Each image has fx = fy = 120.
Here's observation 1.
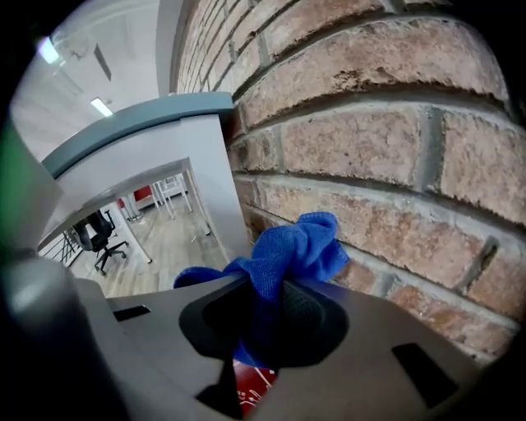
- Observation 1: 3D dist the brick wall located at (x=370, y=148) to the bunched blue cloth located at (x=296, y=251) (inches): 3.7
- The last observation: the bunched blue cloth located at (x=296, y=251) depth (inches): 4.1
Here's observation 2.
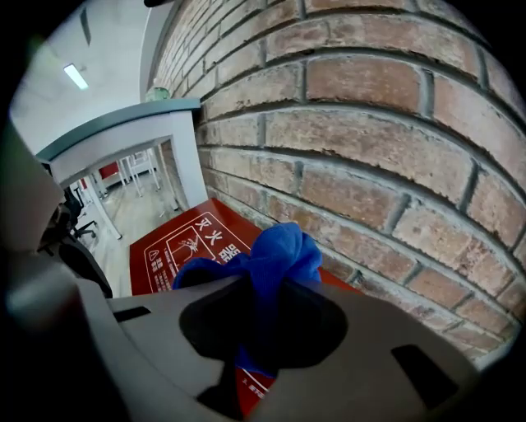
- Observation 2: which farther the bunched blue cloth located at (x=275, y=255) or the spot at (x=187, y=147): spot at (x=187, y=147)
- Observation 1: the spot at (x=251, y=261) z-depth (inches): 3.8
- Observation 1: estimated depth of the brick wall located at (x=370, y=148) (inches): 2.3
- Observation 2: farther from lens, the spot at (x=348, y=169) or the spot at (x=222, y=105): spot at (x=222, y=105)
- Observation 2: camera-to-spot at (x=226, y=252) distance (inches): 5.6
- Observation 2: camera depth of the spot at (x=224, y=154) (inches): 9.7
